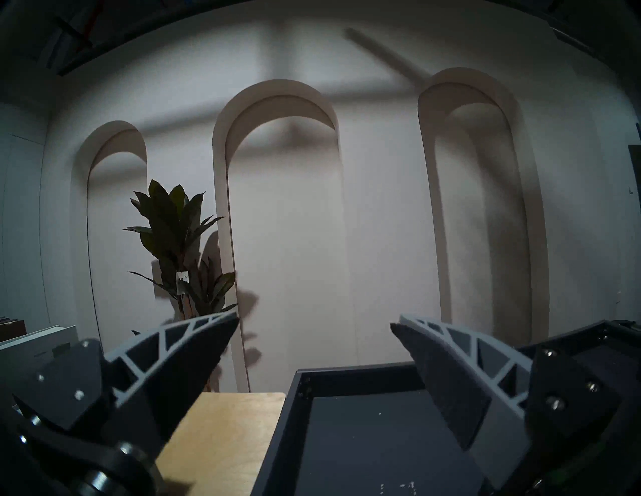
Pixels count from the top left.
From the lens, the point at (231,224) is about 166.2 centimeters away.
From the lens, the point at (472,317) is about 156.5 centimeters away.
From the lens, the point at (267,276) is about 165.0 centimeters away.
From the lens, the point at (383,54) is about 140.7 centimeters away.
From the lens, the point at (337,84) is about 142.4 centimeters away.
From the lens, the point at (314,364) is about 163.1 centimeters away.
